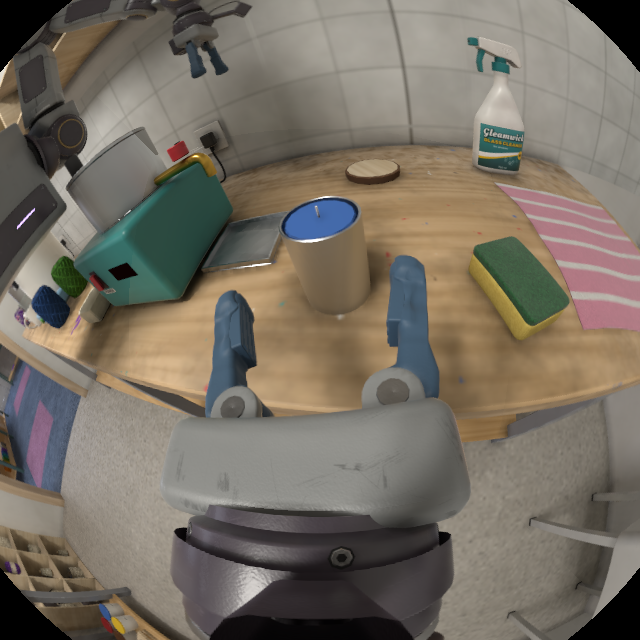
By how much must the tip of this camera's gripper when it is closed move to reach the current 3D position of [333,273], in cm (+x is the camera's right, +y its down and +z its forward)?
(1.2, -1.9, 5.7)

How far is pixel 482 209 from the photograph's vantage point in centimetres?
26.8

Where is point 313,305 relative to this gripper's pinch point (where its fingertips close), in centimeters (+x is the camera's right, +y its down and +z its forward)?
(-0.4, 0.2, 10.6)

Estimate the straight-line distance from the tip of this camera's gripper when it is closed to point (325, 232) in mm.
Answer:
58

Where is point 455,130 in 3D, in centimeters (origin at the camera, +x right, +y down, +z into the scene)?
(32.1, -44.9, 39.0)

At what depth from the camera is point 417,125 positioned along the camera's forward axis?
408mm

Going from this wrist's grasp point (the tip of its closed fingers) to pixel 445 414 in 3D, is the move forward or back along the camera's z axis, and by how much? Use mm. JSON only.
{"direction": "back", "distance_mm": 80}

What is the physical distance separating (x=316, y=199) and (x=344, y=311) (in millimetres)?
102

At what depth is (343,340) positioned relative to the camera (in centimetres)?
20.6

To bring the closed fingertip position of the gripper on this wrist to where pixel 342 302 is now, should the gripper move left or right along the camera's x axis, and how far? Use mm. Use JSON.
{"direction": "right", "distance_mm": 21}

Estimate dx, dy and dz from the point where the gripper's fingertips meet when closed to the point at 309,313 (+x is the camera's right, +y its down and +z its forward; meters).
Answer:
(-0.008, 0.010, 0.109)

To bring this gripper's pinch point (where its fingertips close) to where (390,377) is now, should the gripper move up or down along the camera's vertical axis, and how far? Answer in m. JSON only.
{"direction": "down", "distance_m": 0.033}

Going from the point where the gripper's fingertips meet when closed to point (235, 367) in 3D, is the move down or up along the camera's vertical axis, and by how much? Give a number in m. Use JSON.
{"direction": "down", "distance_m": 0.034}

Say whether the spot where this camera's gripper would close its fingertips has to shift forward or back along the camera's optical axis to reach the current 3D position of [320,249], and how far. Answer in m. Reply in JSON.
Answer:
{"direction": "forward", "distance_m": 0.038}

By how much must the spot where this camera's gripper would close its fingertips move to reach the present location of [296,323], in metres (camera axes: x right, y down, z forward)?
(-0.020, 0.019, 0.106)

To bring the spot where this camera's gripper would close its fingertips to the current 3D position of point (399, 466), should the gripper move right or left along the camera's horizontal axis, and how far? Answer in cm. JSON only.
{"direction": "right", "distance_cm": 1.6}

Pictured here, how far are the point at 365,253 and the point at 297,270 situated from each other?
0.186 feet

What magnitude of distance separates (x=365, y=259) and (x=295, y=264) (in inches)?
2.23

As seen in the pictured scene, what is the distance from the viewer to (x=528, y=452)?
2.132 ft

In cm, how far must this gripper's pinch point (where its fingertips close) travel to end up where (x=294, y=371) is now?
10.0
